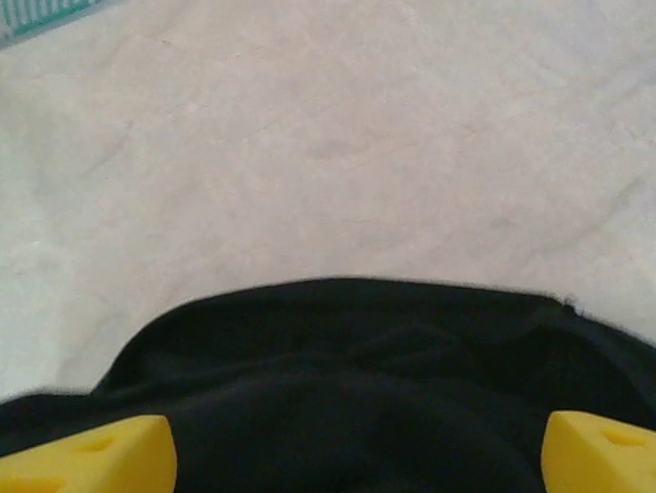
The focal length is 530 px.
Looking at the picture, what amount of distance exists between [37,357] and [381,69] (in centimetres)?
31.9

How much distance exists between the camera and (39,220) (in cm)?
42.5

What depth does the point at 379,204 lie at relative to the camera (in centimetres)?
32.0

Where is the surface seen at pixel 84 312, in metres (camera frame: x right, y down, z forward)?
(-0.175, 0.047, 0.387)

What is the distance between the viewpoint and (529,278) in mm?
279

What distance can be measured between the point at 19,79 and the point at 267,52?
0.819 feet

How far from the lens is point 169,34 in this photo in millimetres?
420

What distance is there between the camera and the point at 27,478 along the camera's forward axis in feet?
0.24

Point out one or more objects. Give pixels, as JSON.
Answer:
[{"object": "shirt", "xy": [369, 404]}]

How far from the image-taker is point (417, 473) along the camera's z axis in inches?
9.79

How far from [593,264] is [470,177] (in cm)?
8.1

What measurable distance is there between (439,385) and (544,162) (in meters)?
0.14

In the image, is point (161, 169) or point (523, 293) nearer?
point (523, 293)

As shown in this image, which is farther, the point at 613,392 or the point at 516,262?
the point at 516,262

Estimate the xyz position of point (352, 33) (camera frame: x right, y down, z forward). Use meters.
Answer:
(0.017, -0.144, 0.356)

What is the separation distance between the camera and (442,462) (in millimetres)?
245

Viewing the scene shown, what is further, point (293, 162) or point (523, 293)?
point (293, 162)

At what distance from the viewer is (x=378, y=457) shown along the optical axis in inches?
10.02
